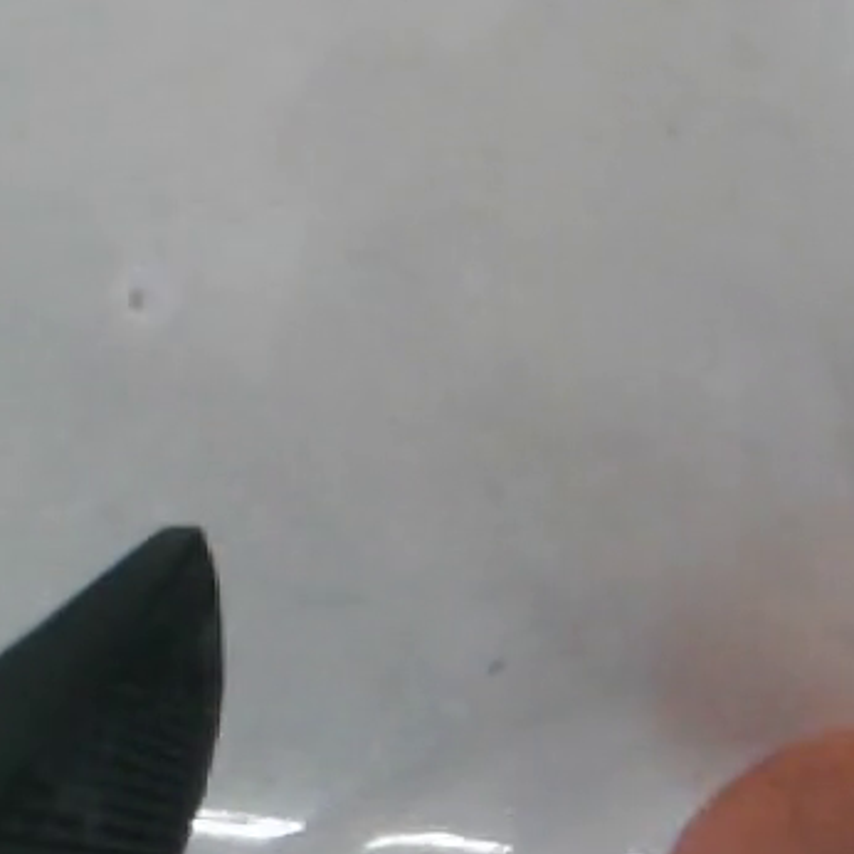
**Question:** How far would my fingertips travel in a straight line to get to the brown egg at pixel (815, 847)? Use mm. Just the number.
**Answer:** 35

